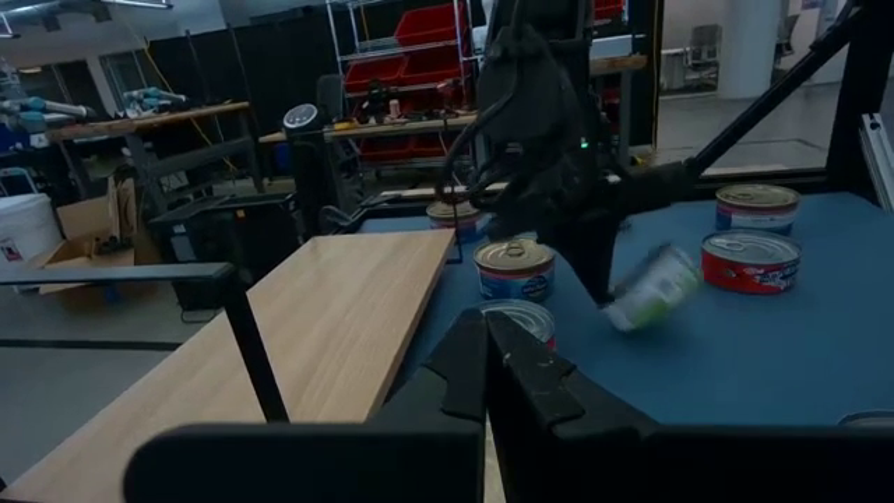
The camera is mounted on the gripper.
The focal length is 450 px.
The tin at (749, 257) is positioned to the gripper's right.
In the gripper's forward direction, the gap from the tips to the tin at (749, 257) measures 30.0 cm.
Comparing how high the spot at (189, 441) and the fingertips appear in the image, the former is lower.
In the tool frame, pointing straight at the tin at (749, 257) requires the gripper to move down.
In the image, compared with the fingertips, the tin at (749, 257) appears higher.
